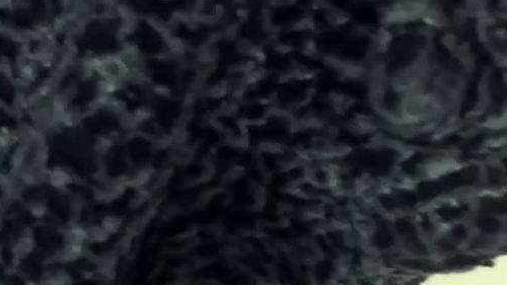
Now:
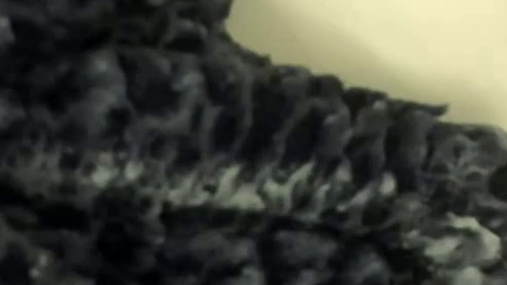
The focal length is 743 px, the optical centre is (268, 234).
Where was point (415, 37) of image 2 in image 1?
out of view
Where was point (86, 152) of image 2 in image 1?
out of view
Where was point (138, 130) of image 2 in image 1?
out of view
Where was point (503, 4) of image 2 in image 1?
out of view
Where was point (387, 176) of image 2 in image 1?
out of view
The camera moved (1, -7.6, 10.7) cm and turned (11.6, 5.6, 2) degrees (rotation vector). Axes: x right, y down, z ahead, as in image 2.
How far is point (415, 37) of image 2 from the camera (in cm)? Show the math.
In image 1: out of view, so can't triangulate
Depth by eye: about 16.1 cm
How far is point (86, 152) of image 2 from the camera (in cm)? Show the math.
In image 1: out of view, so can't triangulate
Depth by eye: about 12.4 cm
